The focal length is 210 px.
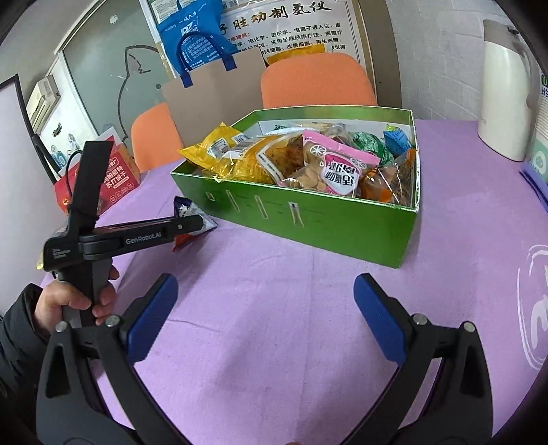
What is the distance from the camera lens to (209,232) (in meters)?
0.255

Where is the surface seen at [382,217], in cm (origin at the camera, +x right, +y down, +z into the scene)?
(7.8, 0.1, 12.3)

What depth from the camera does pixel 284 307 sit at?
6.31 inches

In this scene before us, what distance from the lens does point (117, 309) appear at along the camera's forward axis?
19.9 centimetres

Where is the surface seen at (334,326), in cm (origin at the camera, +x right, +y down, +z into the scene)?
(5.2, 8.4, 13.7)

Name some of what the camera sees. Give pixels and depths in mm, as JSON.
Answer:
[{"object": "table", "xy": [274, 291], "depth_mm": 174}]

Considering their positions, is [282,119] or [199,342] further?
[282,119]

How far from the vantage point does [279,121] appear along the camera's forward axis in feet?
1.154

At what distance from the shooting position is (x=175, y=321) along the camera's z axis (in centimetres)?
17.4

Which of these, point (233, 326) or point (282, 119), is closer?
point (233, 326)

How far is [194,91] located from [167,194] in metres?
0.536

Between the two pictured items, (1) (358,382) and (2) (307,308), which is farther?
(2) (307,308)

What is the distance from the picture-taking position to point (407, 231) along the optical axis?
118 mm

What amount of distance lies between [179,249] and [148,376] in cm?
16.0

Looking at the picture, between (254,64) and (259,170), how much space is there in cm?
65.2

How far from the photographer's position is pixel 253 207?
202 millimetres

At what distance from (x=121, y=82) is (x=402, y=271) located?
4.941 ft

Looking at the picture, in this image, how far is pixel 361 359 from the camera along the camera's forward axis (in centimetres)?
11.1
